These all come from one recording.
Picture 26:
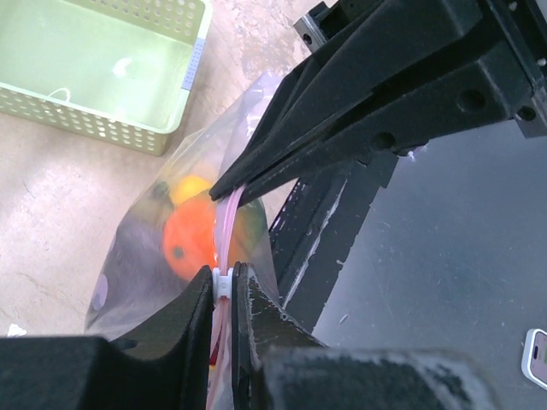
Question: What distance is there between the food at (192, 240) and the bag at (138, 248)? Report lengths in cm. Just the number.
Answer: 5.9

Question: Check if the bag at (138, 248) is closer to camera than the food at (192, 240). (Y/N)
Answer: N

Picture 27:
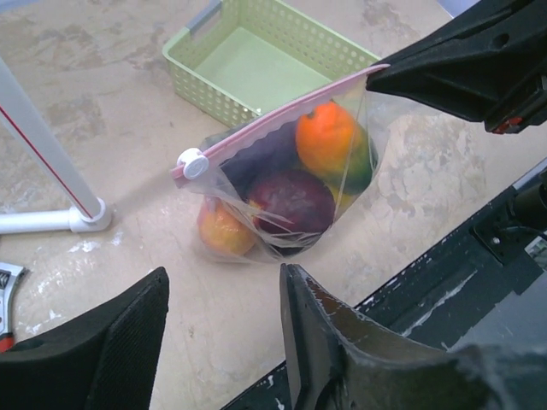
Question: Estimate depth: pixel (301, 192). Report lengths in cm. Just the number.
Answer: 30.9

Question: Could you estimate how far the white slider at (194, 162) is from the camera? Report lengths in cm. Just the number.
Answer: 19.6

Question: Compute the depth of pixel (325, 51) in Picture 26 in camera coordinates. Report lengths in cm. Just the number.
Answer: 15.9

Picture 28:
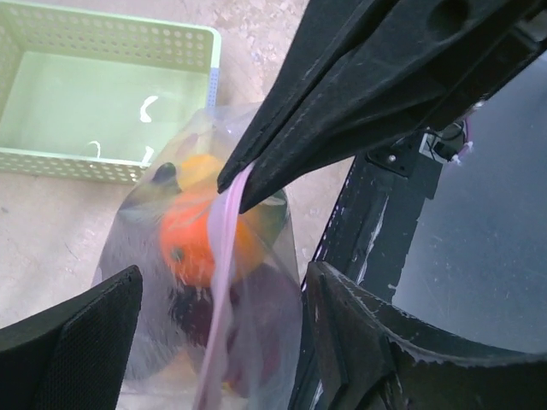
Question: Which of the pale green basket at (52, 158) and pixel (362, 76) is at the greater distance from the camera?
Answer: pale green basket at (52, 158)

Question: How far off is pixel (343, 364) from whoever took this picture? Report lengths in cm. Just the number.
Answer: 8.8

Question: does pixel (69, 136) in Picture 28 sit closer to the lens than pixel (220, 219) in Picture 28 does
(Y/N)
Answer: N

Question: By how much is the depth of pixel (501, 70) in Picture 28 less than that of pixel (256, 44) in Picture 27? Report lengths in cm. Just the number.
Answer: 53.5

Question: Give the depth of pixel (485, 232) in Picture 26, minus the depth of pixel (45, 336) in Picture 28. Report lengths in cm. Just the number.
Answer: 54.5

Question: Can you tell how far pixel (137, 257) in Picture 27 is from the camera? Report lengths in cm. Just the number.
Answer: 46.8

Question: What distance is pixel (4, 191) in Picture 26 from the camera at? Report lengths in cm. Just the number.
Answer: 40.1

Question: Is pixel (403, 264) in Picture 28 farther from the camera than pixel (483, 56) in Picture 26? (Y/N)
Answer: Y

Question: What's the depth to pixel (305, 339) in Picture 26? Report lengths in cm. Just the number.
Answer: 7.7

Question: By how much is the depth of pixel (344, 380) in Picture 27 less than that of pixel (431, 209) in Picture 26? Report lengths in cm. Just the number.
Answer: 52.8

